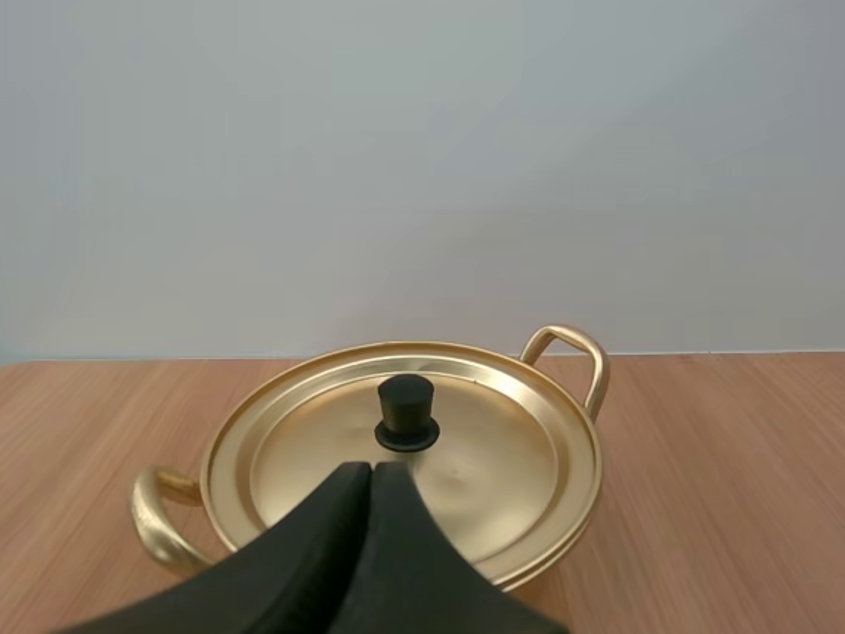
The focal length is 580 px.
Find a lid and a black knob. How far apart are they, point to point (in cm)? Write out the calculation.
Lid: pixel (497, 445), depth: about 24.7 cm
Black knob: pixel (408, 429), depth: about 23.6 cm
Gap across the image: about 3.8 cm
Depth gap = 24.7 - 23.6 = 1.1 cm
Total distance = sqrt(gap across the image^2 + depth gap^2) = sqrt(3.8^2 + 1.1^2) = 4.0 cm
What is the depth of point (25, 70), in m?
0.34
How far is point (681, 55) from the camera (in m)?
0.34
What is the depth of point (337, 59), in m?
0.34
